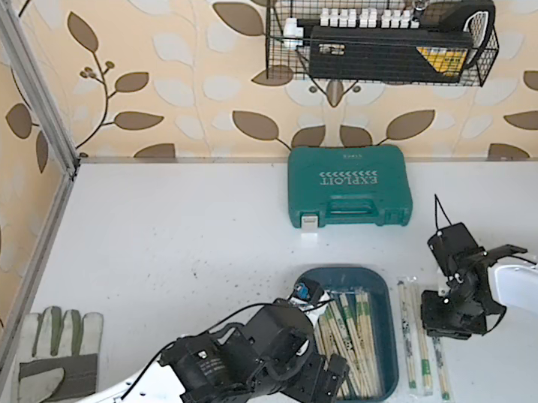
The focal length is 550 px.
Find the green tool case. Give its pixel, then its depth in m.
(329, 184), 1.117 m
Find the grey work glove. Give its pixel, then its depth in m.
(58, 361), 0.934 m
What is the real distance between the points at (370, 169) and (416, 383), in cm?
44.0
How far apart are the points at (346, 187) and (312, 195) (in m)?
0.070
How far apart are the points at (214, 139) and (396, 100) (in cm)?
40.4
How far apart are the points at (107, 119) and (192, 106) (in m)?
0.191
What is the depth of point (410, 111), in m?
1.163
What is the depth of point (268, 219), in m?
1.115
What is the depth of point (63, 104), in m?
1.153
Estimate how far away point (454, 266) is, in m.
0.789
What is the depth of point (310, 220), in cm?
107.9
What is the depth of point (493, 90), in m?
1.120
